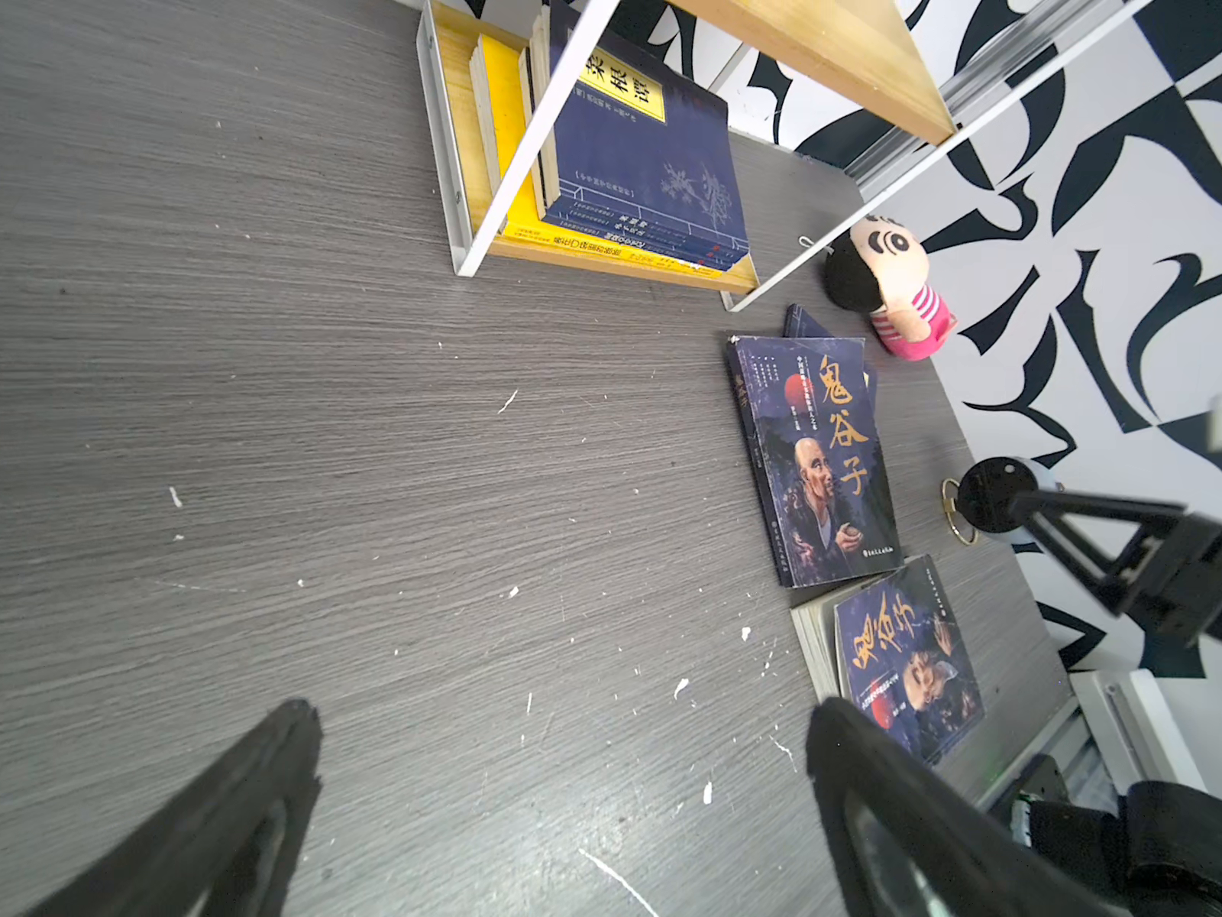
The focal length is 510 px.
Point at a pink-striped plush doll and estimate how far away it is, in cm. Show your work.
Location: (880, 259)
Edges: (839, 238), (948, 334)
Span in the image = sqrt((948 - 839)^2 + (334 - 238)^2) = 145 px
Actual span ≈ 17.4 cm
Depth = focal length * actual span / span in the image = 510 * 17.4 / 145 = 61.2 cm
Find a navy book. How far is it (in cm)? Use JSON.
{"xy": [635, 166], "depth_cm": 37.0}
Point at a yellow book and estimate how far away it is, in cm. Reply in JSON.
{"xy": [498, 62], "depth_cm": 36.6}
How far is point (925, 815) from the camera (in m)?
0.067
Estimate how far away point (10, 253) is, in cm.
23.7
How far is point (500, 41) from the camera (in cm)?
38.6
